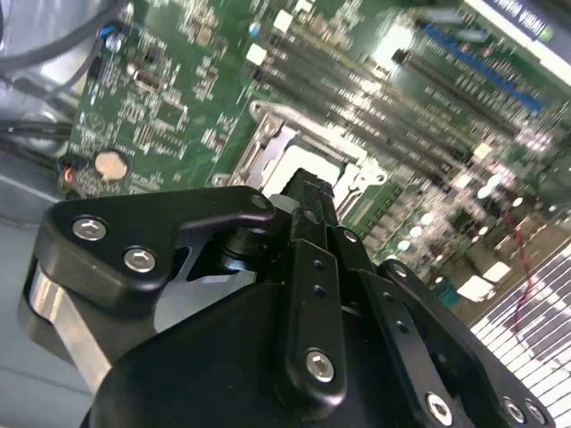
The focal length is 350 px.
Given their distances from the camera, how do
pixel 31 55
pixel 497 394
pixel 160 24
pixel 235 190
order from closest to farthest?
pixel 497 394 < pixel 235 190 < pixel 31 55 < pixel 160 24

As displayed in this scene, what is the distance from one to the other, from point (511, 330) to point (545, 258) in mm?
76

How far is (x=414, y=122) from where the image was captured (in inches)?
8.72

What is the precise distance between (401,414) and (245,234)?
0.207 feet

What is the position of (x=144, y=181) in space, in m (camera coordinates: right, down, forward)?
(-0.096, -0.021, 0.242)

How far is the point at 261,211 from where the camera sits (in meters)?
0.111

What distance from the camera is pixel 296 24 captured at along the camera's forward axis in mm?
194

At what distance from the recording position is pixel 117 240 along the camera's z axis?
74 mm

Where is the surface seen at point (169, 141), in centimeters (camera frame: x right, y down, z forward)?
(-7.4, -4.6, 22.9)

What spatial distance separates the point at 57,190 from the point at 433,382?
26.2cm

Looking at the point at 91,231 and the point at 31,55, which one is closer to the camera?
the point at 91,231

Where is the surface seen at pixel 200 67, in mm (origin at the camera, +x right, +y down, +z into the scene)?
(-49, -85, 207)

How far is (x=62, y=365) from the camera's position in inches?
6.24

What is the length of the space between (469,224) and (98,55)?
0.265 meters

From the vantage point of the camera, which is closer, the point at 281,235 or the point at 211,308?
the point at 211,308

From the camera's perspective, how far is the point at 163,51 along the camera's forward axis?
20.2cm

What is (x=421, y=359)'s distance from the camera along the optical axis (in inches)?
3.05

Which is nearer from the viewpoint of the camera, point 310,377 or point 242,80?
point 310,377

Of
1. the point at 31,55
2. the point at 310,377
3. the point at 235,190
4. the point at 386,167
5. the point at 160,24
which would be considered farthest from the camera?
the point at 386,167

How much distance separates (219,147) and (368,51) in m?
0.108

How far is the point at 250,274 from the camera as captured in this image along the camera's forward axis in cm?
11.6

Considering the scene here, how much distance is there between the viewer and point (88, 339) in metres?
0.065

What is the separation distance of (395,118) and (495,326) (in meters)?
0.171
